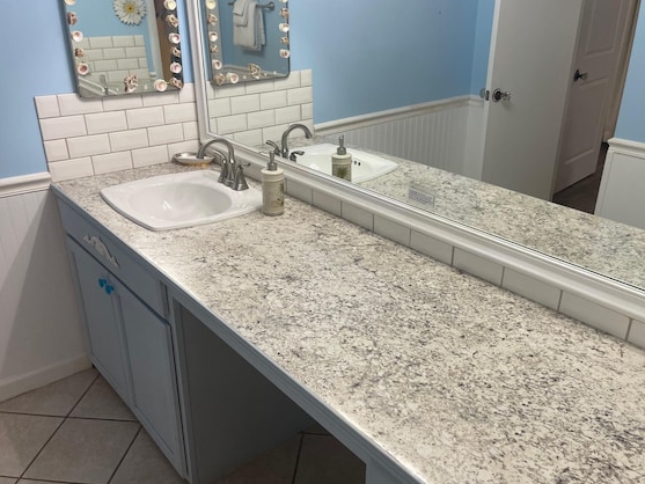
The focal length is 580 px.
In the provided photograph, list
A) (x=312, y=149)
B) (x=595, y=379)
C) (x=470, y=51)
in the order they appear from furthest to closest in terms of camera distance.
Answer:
(x=312, y=149) > (x=470, y=51) > (x=595, y=379)

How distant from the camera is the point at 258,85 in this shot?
2154 millimetres

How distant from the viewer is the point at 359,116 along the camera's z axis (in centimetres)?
175

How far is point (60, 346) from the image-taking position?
241 centimetres

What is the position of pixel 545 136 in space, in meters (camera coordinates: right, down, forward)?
(0.48, -0.23, 1.23)

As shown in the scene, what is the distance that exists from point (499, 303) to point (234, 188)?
1089 millimetres

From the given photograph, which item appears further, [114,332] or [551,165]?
[114,332]

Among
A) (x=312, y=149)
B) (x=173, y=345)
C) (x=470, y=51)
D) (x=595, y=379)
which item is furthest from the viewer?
(x=312, y=149)

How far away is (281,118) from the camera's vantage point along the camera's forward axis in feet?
6.83

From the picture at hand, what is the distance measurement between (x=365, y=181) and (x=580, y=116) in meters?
0.73

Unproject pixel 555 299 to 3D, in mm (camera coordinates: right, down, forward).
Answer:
(517, 127, 1279)

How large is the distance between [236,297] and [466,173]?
0.64m

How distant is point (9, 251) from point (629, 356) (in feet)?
6.74

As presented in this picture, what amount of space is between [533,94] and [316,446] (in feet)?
4.75

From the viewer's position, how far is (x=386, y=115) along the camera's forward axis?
1654 millimetres

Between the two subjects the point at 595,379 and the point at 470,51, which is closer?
the point at 595,379

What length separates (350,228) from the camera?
5.77 ft

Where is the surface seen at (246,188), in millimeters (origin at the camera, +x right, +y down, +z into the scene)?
(-270, -191, 2075)

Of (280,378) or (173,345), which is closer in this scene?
(280,378)

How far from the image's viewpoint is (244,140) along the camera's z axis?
2.27 metres

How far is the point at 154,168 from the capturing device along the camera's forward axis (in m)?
2.33

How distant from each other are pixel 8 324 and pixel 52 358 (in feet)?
0.77

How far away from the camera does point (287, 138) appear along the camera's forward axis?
6.78ft
